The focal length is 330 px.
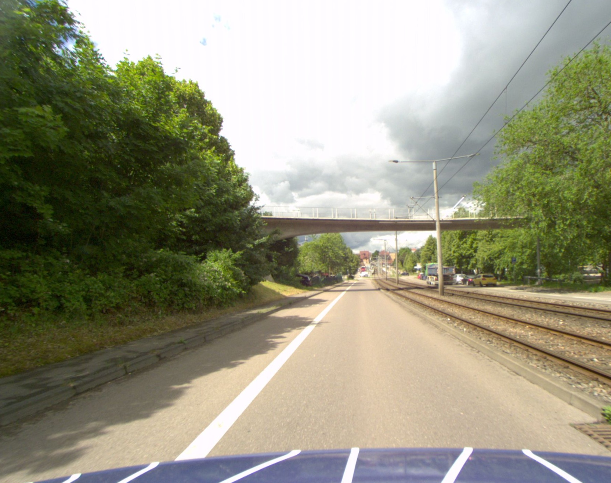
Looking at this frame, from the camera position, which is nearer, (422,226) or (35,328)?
(35,328)

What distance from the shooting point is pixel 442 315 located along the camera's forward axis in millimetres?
12704

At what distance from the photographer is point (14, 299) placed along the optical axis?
756 cm

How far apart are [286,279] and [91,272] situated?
3124 centimetres

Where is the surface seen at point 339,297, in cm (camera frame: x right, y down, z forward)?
(295, 453, 2657)

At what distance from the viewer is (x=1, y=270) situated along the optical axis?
8.27 meters

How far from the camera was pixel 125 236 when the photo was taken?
10.8 m

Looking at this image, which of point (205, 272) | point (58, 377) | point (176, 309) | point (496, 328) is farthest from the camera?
point (205, 272)

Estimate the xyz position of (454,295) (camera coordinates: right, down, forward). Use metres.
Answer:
(11.07, 3.90, 22.95)

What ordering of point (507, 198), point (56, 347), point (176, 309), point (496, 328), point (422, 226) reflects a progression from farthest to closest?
point (422, 226) > point (507, 198) > point (176, 309) > point (496, 328) > point (56, 347)

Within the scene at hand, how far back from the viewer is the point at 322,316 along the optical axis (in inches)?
559

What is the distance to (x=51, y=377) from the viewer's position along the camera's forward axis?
613cm

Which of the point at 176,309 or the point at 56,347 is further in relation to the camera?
the point at 176,309

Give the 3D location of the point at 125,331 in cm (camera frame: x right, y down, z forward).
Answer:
(-466, 243, 950)

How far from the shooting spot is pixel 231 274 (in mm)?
16255

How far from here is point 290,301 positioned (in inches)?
896

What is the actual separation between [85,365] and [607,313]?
1497 centimetres

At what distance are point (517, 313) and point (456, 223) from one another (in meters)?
21.8

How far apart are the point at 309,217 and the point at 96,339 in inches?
1108

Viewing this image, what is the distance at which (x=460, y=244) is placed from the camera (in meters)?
50.7

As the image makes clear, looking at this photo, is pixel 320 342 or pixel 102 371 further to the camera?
pixel 320 342

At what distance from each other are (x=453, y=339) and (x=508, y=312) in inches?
265

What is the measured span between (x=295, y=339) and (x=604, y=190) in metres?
23.7
